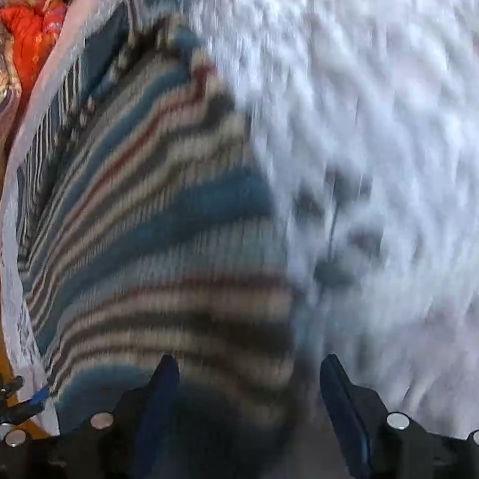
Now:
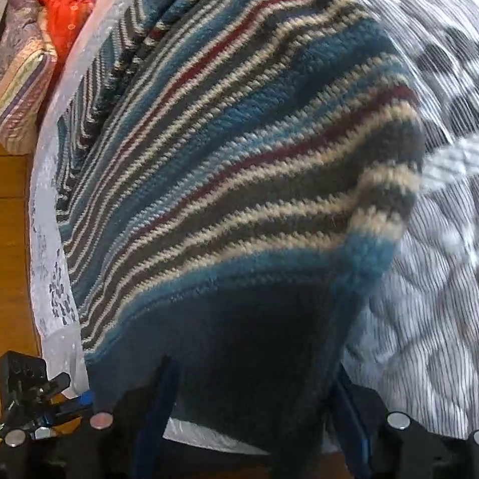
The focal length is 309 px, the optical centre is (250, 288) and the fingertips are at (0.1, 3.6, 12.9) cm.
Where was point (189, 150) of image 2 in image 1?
[111, 250]
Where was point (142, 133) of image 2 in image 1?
[78, 218]
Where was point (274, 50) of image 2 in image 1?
[166, 178]
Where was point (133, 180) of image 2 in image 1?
[74, 261]
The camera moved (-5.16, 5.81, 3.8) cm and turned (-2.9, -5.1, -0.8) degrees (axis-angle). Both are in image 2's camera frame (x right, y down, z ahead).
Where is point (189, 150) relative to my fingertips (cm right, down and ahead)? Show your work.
In image 1: (111, 250)
Lens distortion: too large to triangulate
Depth ≈ 21.4 cm
Right of the camera ≈ -4.6 cm
Down from the camera ≈ -10.5 cm
Offset = (right, down, depth) − fingertips = (-4.6, -10.5, 21.4) − (0.1, 3.6, 12.9) = (-4.7, -14.1, 8.5) cm
Would closing now pinch that exact spot? no
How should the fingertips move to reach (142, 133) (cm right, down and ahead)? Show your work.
In image 1: (78, 218)
Lens distortion: too large to triangulate
Depth ≈ 25.8 cm
Right of the camera ≈ -10.4 cm
Down from the camera ≈ -15.0 cm
Offset = (right, down, depth) − fingertips = (-10.4, -15.0, 25.8) − (0.1, 3.6, 12.9) = (-10.5, -18.6, 12.9) cm
Would closing now pinch that exact spot? no
